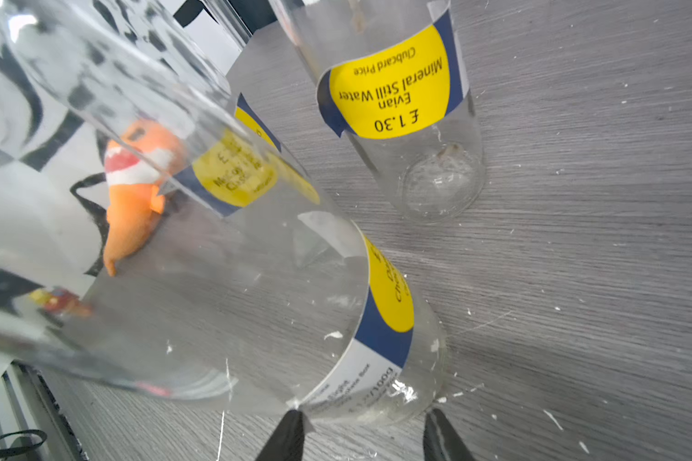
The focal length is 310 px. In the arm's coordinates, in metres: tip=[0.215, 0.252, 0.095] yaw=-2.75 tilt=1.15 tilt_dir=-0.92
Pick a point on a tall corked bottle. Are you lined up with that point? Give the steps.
Tall corked bottle: pixel (371, 33)
Going straight down, the gripper lands at: (453, 444)
Offset right in the image: about 0.029 m (measured parallel to the ground, though from here the point appears left of the landing spot)
Offset up in the image: about 0.111 m
Image right, in the arm's axes = (cos(yaw), sin(yaw)) = (cos(-2.75), sin(-2.75)) = (-0.924, -0.382)
Image up, in the arm's axes = (-sin(yaw), cos(yaw)) = (0.382, -0.924)
Move = offset right * image right + offset up * image up = 0.029 * (-0.924, -0.382) + 0.111 * (0.382, -0.924) = (0.016, -0.114) m
Target = tip + move = (0.215, 0.252) + (0.016, -0.114) = (0.231, 0.138) m
Distance to move = sqrt(0.016^2 + (-0.114)^2) = 0.115 m
Lined up (within 0.02 m)? 0.115 >= 0.02, so no
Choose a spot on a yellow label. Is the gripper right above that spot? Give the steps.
Yellow label: pixel (390, 289)
Going straight down, the gripper lands at: (453, 444)
Offset right in the image: about 0.010 m (measured parallel to the ground, though from here the point appears left of the landing spot)
Offset up in the image: about 0.038 m
Image right, in the arm's axes = (cos(yaw), sin(yaw)) = (cos(-2.75), sin(-2.75)) = (-0.924, -0.382)
Image up, in the arm's axes = (-sin(yaw), cos(yaw)) = (0.382, -0.924)
Move = offset right * image right + offset up * image up = 0.010 * (-0.924, -0.382) + 0.038 * (0.382, -0.924) = (0.005, -0.039) m
Target = tip + move = (0.215, 0.252) + (0.005, -0.039) = (0.220, 0.213) m
Distance to move = sqrt(0.005^2 + (-0.039)^2) = 0.039 m
Lined up (within 0.02 m)? 0.039 >= 0.02, so no
